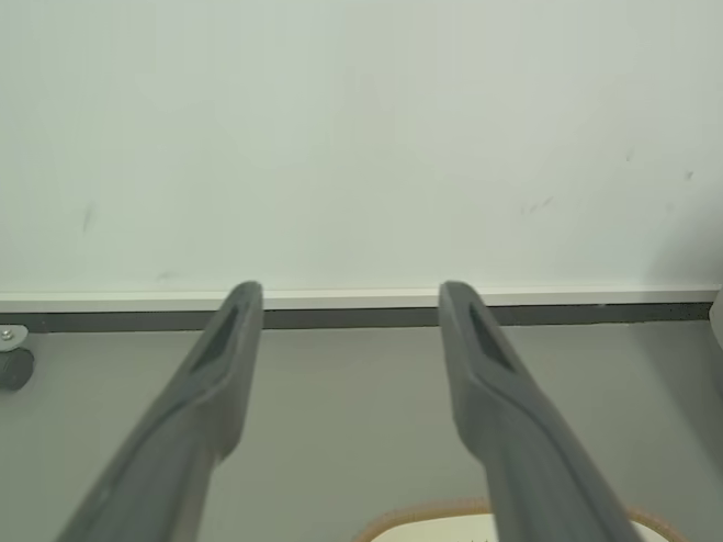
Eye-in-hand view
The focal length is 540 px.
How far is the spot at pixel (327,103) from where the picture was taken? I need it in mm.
about 571 millimeters

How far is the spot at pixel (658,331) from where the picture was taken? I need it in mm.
about 791 millimeters

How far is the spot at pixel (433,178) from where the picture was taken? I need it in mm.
about 638 millimeters

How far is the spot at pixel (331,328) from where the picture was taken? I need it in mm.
about 775 millimeters

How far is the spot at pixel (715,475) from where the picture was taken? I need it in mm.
about 624 millimeters

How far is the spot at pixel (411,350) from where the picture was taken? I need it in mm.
about 749 millimeters

